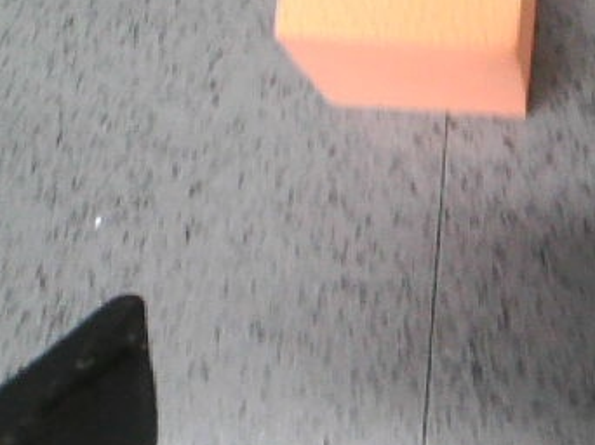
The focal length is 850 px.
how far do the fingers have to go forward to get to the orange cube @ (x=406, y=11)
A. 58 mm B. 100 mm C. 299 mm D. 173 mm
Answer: B.
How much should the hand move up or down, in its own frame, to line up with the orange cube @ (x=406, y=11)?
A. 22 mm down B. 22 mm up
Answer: B.
